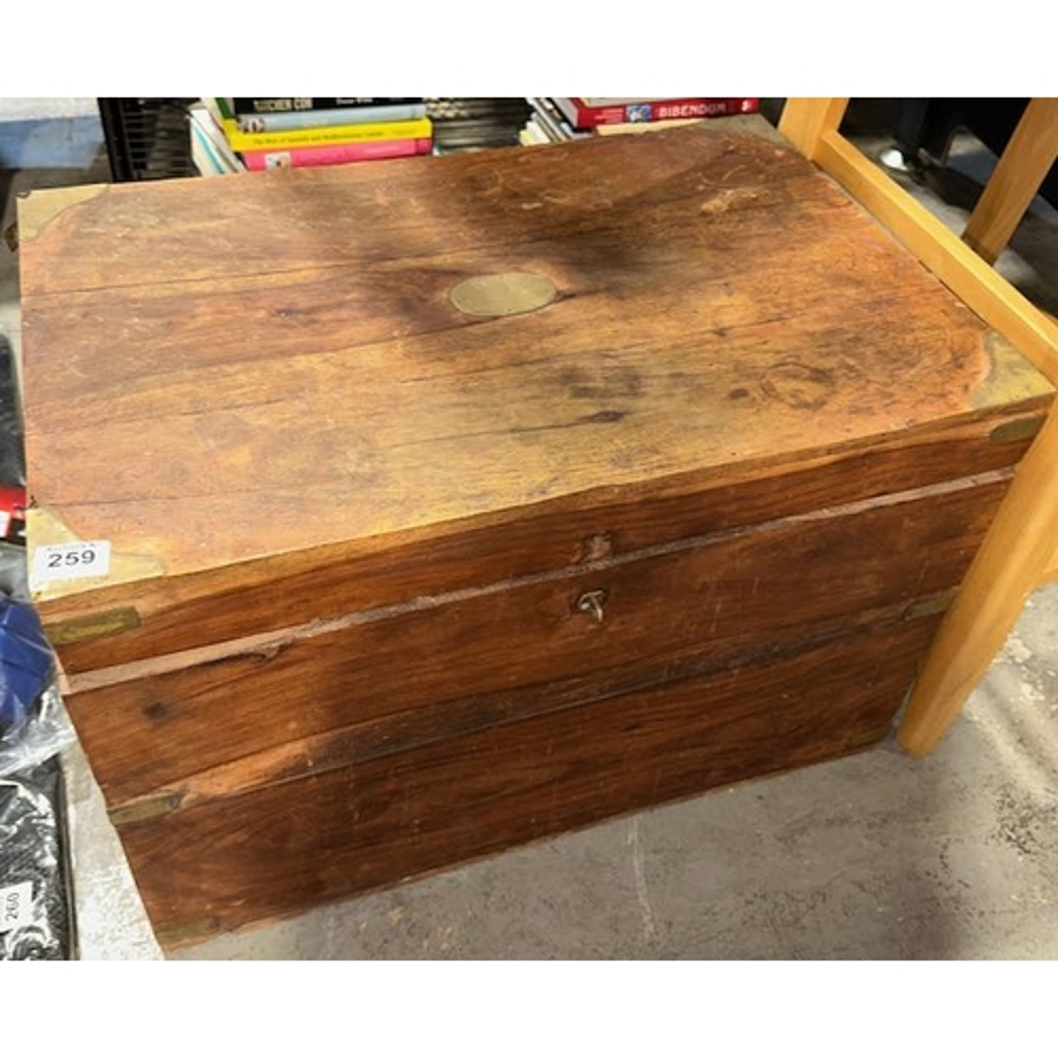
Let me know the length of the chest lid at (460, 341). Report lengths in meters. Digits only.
0.654

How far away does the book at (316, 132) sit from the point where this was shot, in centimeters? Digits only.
168.4

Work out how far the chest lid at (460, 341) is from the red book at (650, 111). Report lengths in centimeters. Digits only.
54.8

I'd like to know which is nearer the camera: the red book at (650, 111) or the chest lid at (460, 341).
chest lid

